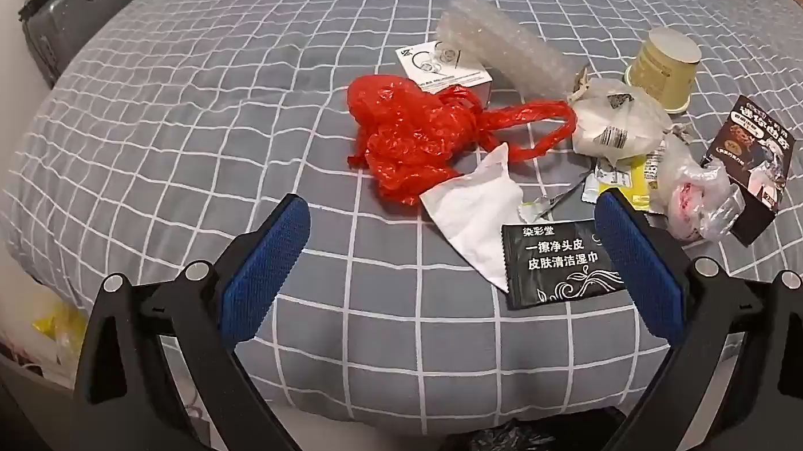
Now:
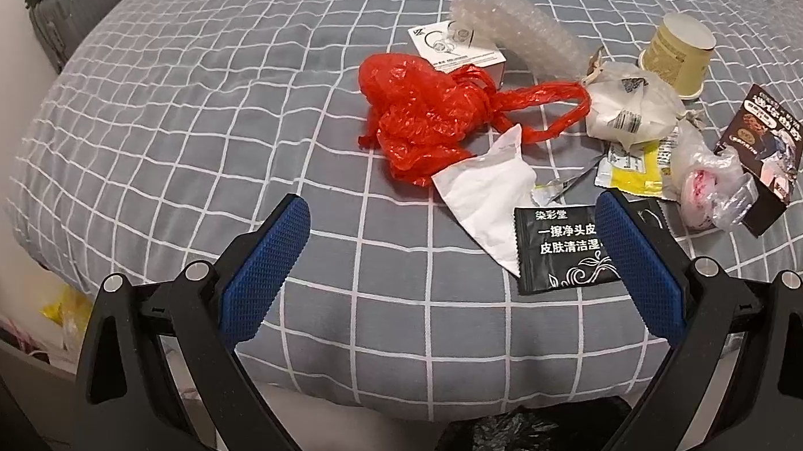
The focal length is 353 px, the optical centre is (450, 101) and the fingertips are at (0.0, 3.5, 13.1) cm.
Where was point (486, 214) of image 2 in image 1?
[474, 232]
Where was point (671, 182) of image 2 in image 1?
[658, 196]
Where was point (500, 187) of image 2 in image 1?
[487, 205]
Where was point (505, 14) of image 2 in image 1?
[491, 34]
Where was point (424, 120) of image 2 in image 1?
[411, 140]
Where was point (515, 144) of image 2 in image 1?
[502, 163]
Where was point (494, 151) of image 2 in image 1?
[481, 169]
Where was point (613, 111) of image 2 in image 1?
[599, 127]
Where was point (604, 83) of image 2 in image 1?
[590, 100]
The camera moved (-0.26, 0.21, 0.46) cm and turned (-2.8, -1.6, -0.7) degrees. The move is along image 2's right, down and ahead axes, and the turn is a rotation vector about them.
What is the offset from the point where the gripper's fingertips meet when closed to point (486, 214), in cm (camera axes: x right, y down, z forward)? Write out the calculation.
In image 1: (474, 232)
Lens distortion: small
With the camera's turn undone = (474, 232) rotated by (2.8, 1.6, 0.7) degrees = (482, 213)
Parallax in x = 482 - 486 = -4 px, too small to triangulate
Depth by eye: about 22.6 cm
Right of the camera: about 2.4 cm
Down from the camera: about 7.5 cm
Offset = (right, down, depth) - fingertips = (2.4, 7.5, 22.6) - (0.0, 3.5, 13.1) = (2.4, 4.0, 9.5) cm
Between the fingers? no
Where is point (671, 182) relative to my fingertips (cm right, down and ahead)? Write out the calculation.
In image 1: (658, 196)
Lens distortion: too large to triangulate
Depth by eye: about 24.0 cm
Right of the camera: about 17.8 cm
Down from the camera: about 6.5 cm
Offset = (right, down, depth) - fingertips = (17.8, 6.5, 24.0) - (0.0, 3.5, 13.1) = (17.8, 3.0, 10.9) cm
Between the fingers? no
